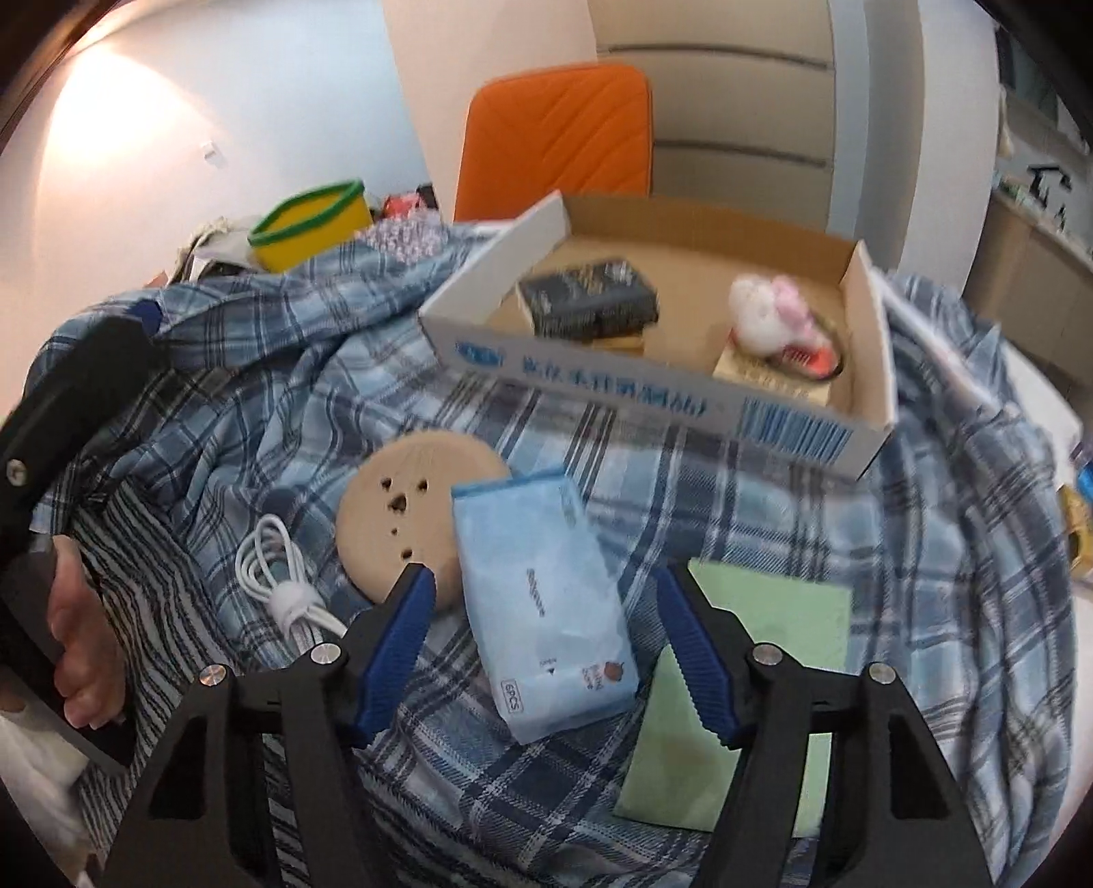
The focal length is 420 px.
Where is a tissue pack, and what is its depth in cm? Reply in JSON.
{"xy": [544, 608], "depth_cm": 11.3}
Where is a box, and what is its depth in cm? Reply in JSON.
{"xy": [692, 248], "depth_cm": 28.0}
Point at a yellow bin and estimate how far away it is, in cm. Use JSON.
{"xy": [316, 220], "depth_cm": 31.7}
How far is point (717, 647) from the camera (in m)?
0.074
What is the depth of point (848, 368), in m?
0.191
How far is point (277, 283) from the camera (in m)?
0.289
